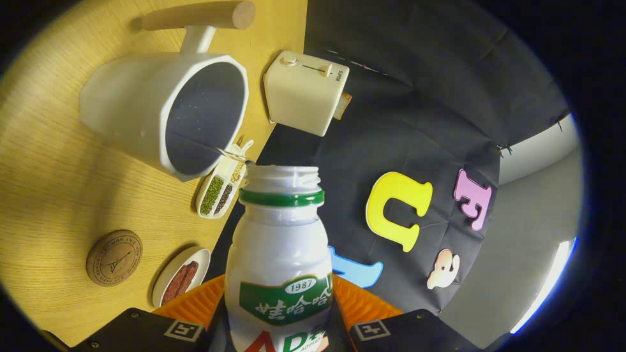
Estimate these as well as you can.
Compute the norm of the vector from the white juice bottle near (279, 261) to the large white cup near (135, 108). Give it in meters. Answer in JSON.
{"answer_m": 0.099}

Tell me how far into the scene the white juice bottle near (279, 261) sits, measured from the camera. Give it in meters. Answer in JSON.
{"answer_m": 0.078}

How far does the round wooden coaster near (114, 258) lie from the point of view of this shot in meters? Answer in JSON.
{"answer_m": 0.128}

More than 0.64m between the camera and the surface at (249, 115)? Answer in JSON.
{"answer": false}

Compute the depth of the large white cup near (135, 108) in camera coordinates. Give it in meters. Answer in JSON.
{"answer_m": 0.062}

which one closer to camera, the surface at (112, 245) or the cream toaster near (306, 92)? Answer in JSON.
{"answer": "surface at (112, 245)"}

